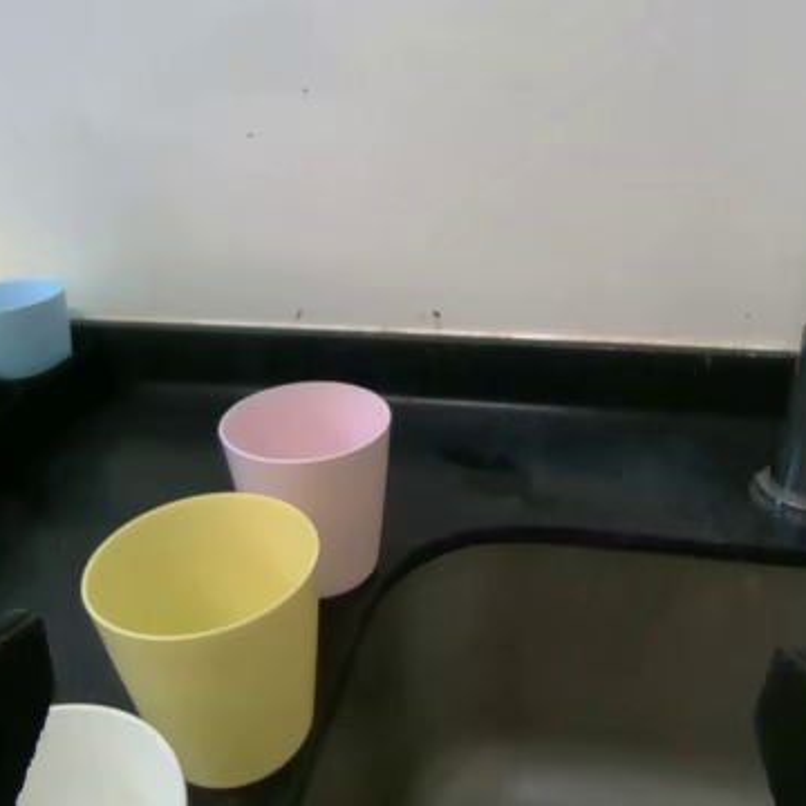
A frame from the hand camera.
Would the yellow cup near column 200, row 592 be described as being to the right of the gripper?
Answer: No.
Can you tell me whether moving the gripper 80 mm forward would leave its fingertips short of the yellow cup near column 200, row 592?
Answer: Yes.
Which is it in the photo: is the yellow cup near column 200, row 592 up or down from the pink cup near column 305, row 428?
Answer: Down.
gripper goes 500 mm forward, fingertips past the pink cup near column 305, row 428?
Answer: Yes.
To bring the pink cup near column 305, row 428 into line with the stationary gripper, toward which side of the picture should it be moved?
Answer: Right.
